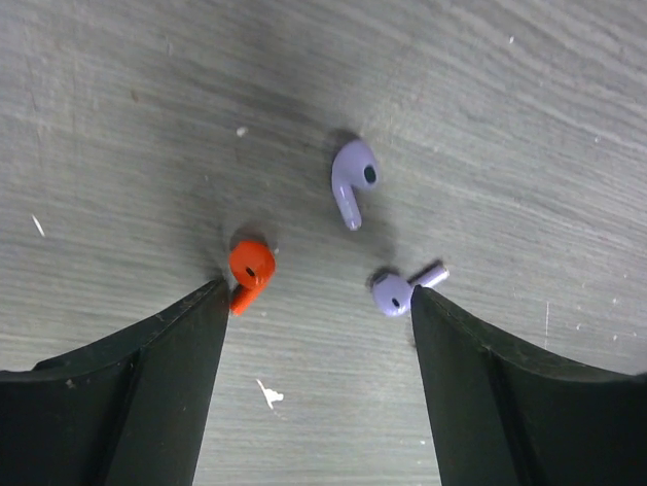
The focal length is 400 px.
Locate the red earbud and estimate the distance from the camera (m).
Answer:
[250, 268], 0.138 m

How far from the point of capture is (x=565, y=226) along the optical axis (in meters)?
0.172

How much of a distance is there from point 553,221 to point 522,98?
61 mm

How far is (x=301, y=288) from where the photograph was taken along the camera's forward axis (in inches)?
6.26

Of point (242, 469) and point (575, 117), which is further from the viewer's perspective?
point (242, 469)

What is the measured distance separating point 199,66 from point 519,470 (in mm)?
119

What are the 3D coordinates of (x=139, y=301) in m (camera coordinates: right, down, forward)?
(-0.067, 0.021, 0.146)

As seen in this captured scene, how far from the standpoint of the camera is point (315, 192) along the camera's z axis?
13.8cm

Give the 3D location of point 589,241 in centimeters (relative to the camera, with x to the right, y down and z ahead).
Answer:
(12.1, -0.1, 18.0)

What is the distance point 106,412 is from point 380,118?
0.107 metres

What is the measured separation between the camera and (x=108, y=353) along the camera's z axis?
3.16 inches

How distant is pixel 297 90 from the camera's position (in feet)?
0.389

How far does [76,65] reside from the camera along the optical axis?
0.338 feet

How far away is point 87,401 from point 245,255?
0.262ft

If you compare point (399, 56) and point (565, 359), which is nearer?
point (565, 359)

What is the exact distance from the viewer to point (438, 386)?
0.370ft

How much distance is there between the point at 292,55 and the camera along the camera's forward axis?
11.3 cm

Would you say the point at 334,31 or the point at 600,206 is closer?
the point at 334,31
